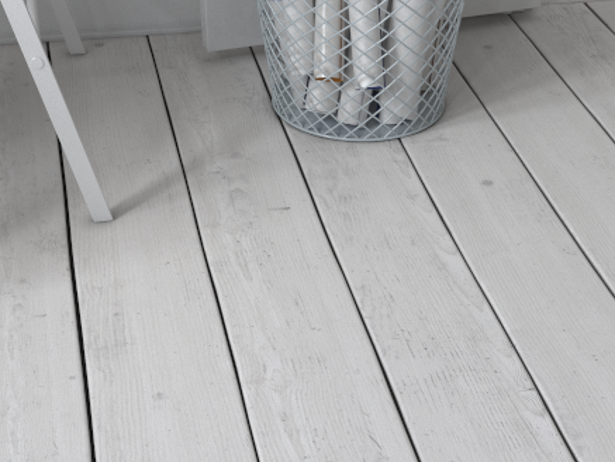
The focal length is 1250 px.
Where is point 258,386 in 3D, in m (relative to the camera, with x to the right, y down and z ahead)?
(-0.06, 0.18, 1.49)

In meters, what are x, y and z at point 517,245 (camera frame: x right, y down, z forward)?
(0.30, 0.02, 1.75)

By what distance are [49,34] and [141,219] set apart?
645 mm

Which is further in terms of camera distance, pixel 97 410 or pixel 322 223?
pixel 322 223

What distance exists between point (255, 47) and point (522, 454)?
1.14 metres

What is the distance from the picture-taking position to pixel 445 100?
214cm

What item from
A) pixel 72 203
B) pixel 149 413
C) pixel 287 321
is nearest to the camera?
pixel 149 413

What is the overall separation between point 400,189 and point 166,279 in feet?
1.32

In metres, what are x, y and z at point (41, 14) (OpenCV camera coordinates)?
(-0.46, -0.38, 2.31)

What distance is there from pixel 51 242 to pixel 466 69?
0.85 m

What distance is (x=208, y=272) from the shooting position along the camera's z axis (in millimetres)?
1728

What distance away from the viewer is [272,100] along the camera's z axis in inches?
83.4

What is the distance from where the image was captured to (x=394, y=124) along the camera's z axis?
2.05 meters

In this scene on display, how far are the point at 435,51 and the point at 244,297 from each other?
56 centimetres

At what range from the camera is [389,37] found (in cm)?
200

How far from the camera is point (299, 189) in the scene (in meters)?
1.88

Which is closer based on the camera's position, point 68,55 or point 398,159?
point 398,159

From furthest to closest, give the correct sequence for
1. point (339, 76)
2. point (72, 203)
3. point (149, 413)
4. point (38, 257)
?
point (339, 76) > point (72, 203) > point (38, 257) > point (149, 413)

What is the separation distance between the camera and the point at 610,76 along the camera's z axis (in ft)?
7.29

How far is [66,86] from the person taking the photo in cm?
217

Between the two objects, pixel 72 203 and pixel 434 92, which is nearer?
pixel 72 203

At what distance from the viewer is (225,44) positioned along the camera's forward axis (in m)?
2.23

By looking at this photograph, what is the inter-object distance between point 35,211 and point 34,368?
359 mm
